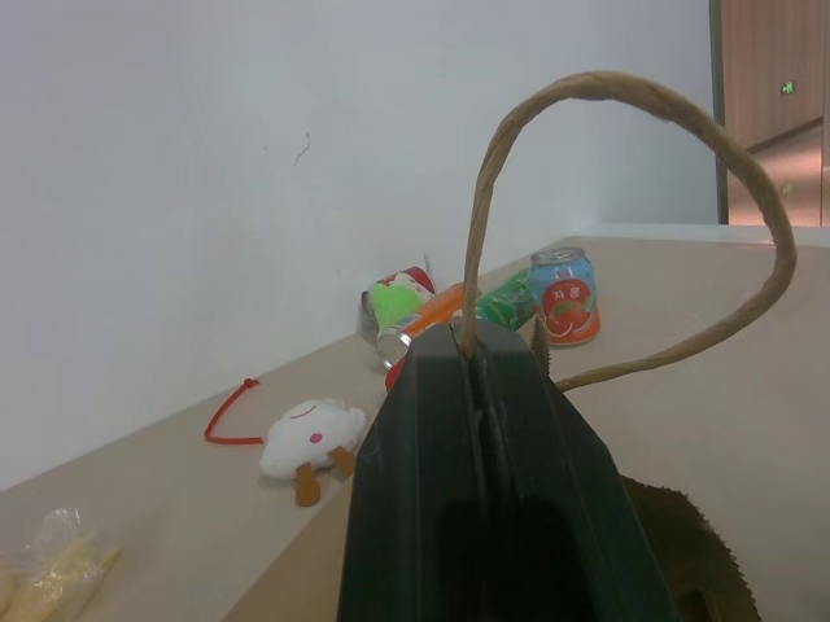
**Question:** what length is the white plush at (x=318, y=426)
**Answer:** About 0.087m.

